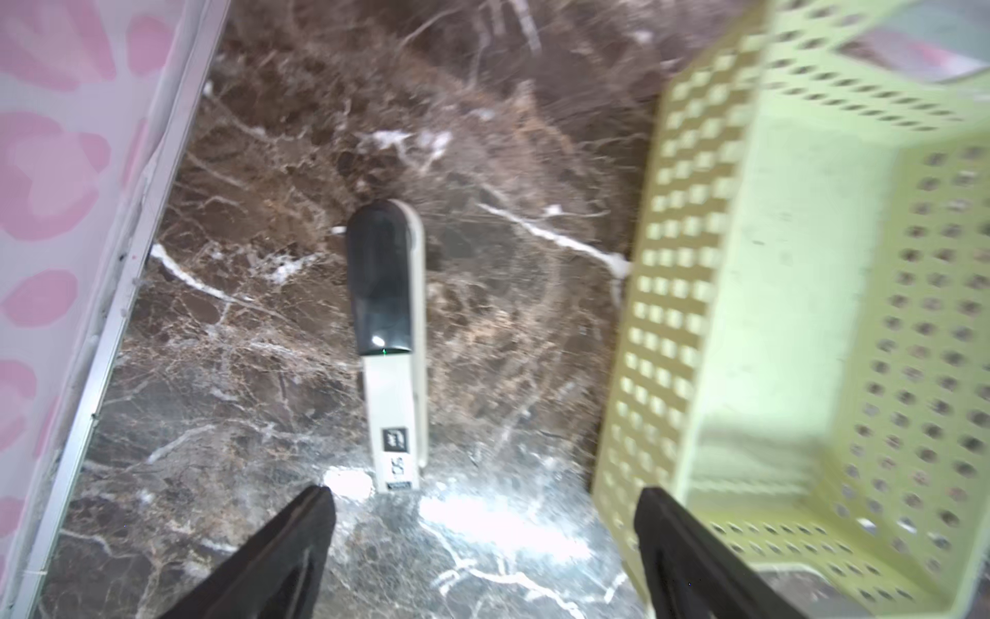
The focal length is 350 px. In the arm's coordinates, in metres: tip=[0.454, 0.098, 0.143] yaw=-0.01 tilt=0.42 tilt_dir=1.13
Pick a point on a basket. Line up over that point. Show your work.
Basket: pixel (799, 396)
Spot straight below the gripper: (447, 374)
Error right in the picture ~ 0.266 m
Error up in the picture ~ -0.027 m
Picture right, in the arm's axes = (cos(yaw), sin(yaw)) = (cos(-0.01), sin(-0.01)) = (1.000, -0.010)
Picture up, in the arm's axes = (-sin(yaw), cos(yaw)) = (0.010, 1.000)
Move = error right * picture right + error up * picture up = 0.266 * (1.000, -0.010) + (-0.027) * (0.010, 1.000) = (0.266, -0.030) m
Goal = tip + move = (0.454, 0.098) + (0.266, -0.030) = (0.720, 0.068) m
Distance to move = sqrt(0.266**2 + (-0.030)**2) = 0.268 m
Lined up before the move (within 0.02 m)? 0.268 >= 0.02, so no
